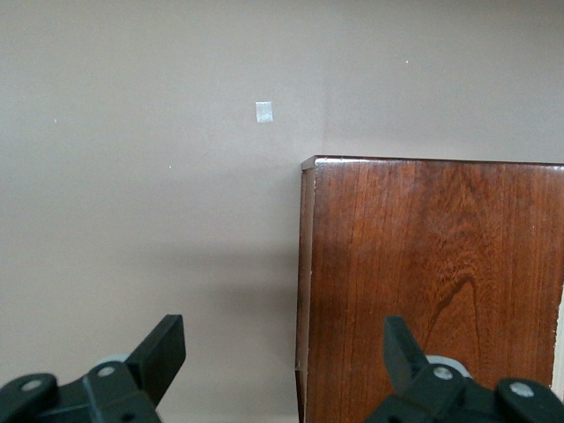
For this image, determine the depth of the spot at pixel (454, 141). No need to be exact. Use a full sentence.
Relative to the camera, the spot at pixel (454, 141) sits at a depth of 53 cm.

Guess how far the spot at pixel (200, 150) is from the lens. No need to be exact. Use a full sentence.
The camera is separated from the spot at pixel (200, 150) by 53 cm.

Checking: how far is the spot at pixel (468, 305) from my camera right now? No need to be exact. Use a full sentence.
The depth of the spot at pixel (468, 305) is 34 cm.

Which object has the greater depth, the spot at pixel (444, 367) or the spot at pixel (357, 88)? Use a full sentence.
Depth comparison of the spot at pixel (444, 367) and the spot at pixel (357, 88): the farther is the spot at pixel (357, 88).

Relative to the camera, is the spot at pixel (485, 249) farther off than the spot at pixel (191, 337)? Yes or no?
No.

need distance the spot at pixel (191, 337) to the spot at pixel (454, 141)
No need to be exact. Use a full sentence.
The spot at pixel (454, 141) lies at a distance from the spot at pixel (191, 337) of about 52 cm.

